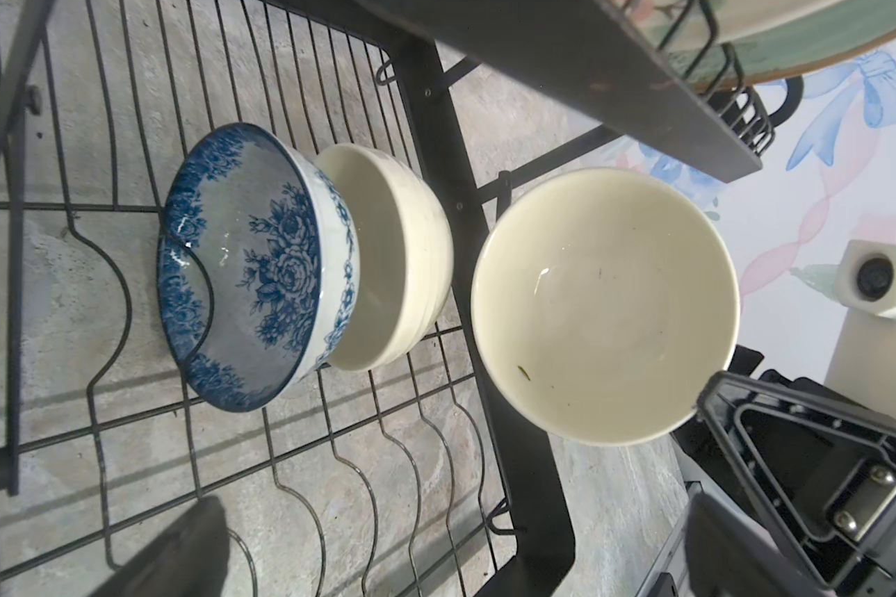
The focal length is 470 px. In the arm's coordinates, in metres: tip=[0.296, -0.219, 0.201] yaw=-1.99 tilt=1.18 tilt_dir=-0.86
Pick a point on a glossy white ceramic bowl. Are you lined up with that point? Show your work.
Glossy white ceramic bowl: pixel (604, 280)
Going straight down, the gripper lands at: (146, 536)
Offset right in the image ≈ 0.131 m
Offset up in the image ≈ 0.104 m
Image right, in the arm's axes = (cos(yaw), sin(yaw)) = (cos(-1.99), sin(-1.99)) = (-0.407, -0.913)
Image up, in the arm's axes = (-sin(yaw), cos(yaw)) = (0.913, -0.407)
Move = offset right × image right + offset up × image up = 0.131 × (-0.407, -0.913) + 0.104 × (0.913, -0.407) = (0.042, -0.162) m
Goal = tip + move = (0.296, -0.219) + (0.042, -0.162) = (0.338, -0.381) m
Distance to move = √(0.042² + (-0.162)²) = 0.167 m
Lined up (within 0.02 m)? 0.167 ≥ 0.02, so no
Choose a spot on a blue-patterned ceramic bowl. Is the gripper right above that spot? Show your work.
Blue-patterned ceramic bowl: pixel (256, 210)
Going straight down, the gripper lands at: (146, 536)
Offset right in the image ≈ -0.004 m
Offset up in the image ≈ 0.136 m
Image right, in the arm's axes = (cos(yaw), sin(yaw)) = (cos(-1.99), sin(-1.99)) = (-0.407, -0.913)
Image up, in the arm's axes = (-sin(yaw), cos(yaw)) = (0.913, -0.407)
Move = offset right × image right + offset up × image up = -0.004 × (-0.407, -0.913) + 0.136 × (0.913, -0.407) = (0.126, -0.052) m
Goal = tip + move = (0.296, -0.219) + (0.126, -0.052) = (0.422, -0.271) m
Distance to move = √(0.126² + (-0.052)²) = 0.136 m
Lined up (within 0.02 m)? 0.136 ≥ 0.02, so no
